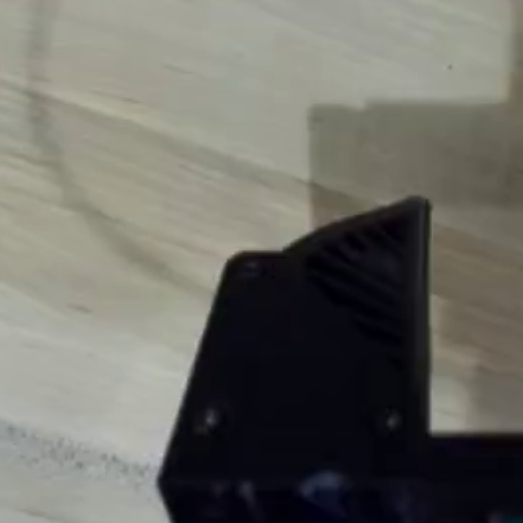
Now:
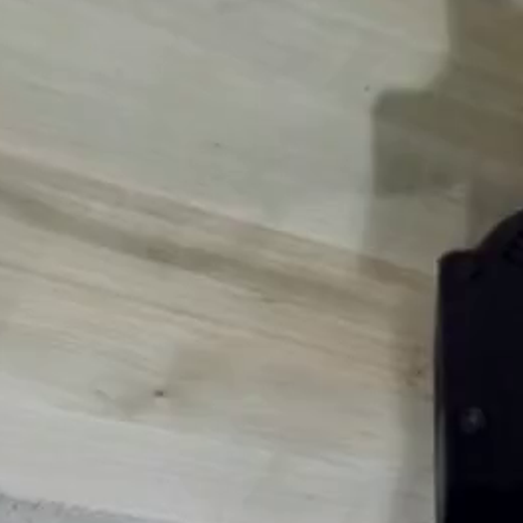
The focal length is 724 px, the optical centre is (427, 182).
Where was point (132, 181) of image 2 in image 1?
[245, 153]
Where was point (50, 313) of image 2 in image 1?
[169, 276]
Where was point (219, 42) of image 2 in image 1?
[323, 27]
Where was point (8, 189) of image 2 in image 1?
[144, 159]
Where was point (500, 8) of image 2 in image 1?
out of view
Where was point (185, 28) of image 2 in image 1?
[296, 16]
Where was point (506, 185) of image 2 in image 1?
out of view
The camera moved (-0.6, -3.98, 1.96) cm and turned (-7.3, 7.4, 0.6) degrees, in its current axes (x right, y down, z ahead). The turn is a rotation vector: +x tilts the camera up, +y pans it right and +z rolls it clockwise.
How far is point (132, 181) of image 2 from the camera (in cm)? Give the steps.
In image 1: (245, 153)
Lens distortion: small
Corrected for the turn = (245, 153) rotated by (7.3, -7.4, -0.6) degrees = (137, 59)
Disparity in y = 59 - 181 = -122 px
Pixels from centre = 59 - 182 = -123 px
Depth = (focal length * move down - pixels from centre * move ahead) / disparity = (724 * (-3.98) - (-123) * 1.96) / (-122) = (-2881.52 - (-241.08)) / (-122) = -2640.44 / (-122) = 21.6 cm
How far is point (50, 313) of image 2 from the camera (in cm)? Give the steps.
In image 1: (169, 276)
Lens distortion: small
Corrected for the turn = (169, 276) rotated by (7.3, -7.4, -0.6) degrees = (61, 189)
Disparity in y = 189 - 313 = -124 px
Pixels from centre = 189 - 182 = 7 px
Depth = (focal length * move down - pixels from centre * move ahead) / disparity = (724 * (-3.98) - 7 * 1.96) / (-124) = (-2881.52 - 13.72) / (-124) = -2895.24 / (-124) = 23.3 cm
